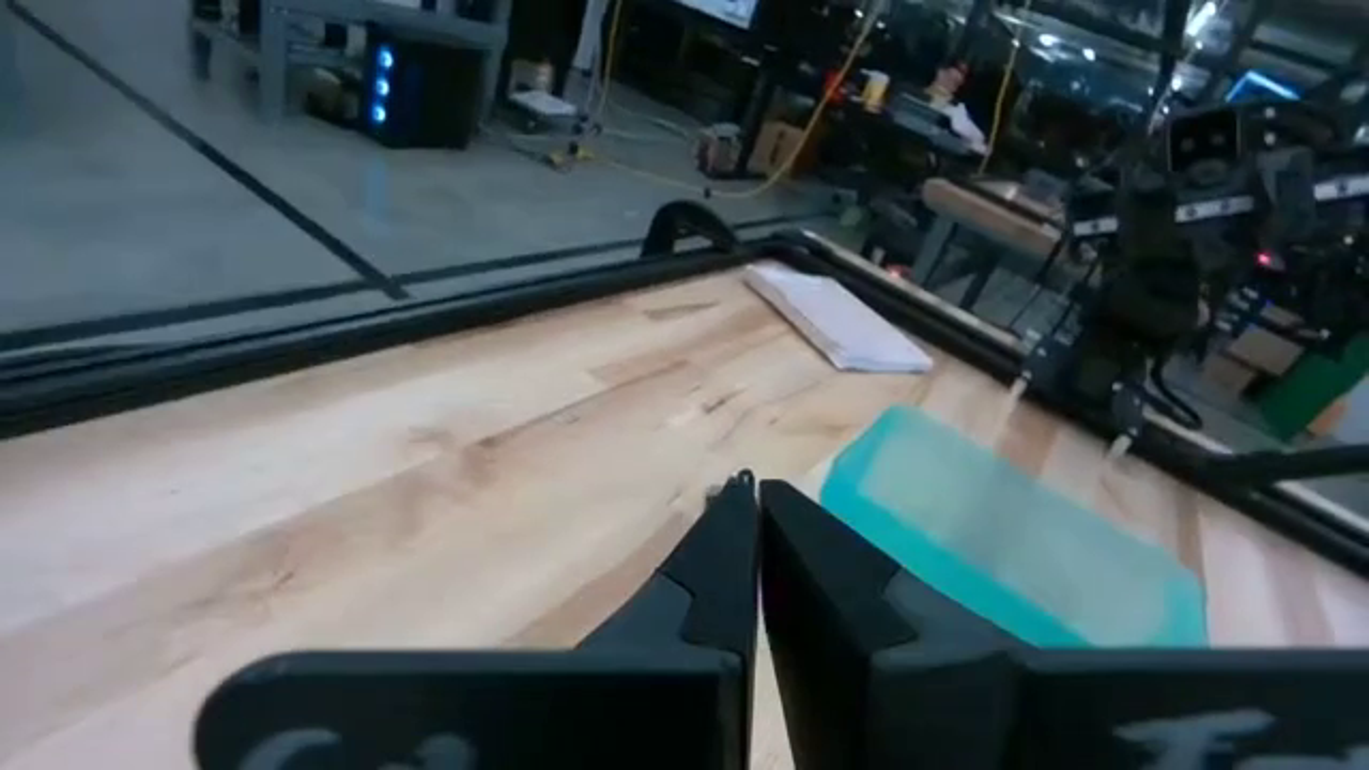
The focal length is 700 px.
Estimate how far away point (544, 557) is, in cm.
31.4
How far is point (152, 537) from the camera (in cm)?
25.6
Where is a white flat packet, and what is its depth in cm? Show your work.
Location: (839, 321)
Endpoints: (757, 266), (902, 373)
Apparent size = √((902 − 757)² + (373 − 266)²) = 180 px
Physical size ≈ 18.8 cm
Distance from the camera = focal length × physical size ÷ apparent size = 700 × 18.8 ÷ 180 = 73.1 cm
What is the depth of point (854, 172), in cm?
447.5
